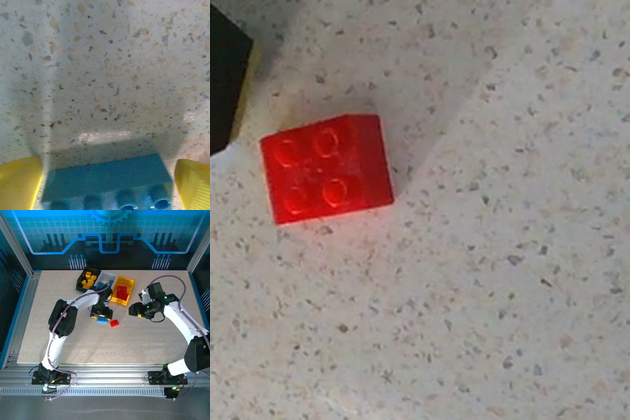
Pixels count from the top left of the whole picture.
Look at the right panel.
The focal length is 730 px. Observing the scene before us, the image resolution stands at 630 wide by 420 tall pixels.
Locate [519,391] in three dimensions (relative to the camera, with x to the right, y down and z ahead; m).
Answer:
(0.032, 0.059, 0.238)

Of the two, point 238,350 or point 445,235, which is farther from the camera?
point 238,350

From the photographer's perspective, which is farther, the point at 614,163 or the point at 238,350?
the point at 238,350

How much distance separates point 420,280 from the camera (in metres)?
0.250

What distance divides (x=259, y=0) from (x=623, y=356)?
0.177m

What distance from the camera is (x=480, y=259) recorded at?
24.0 centimetres

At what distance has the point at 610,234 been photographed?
222 millimetres

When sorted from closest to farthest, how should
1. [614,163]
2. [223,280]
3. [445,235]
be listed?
[614,163], [445,235], [223,280]

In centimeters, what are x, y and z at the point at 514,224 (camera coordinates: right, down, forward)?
(2.9, 0.5, 23.4)

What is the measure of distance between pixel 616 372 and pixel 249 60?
152mm

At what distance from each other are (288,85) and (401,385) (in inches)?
4.58

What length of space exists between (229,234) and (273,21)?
0.276 ft

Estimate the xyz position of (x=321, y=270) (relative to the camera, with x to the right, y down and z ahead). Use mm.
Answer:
(-37, 23, 267)

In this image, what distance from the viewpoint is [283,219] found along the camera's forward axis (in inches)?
9.80

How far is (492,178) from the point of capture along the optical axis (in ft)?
0.775

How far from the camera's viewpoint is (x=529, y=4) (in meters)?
0.226

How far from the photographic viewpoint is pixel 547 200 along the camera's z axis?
0.229 m

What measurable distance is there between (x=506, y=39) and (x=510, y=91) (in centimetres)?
1.6

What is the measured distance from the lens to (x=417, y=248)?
249mm

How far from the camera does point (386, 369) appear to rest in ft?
0.851

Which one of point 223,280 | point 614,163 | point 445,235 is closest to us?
point 614,163

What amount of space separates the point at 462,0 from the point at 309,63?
0.199 feet
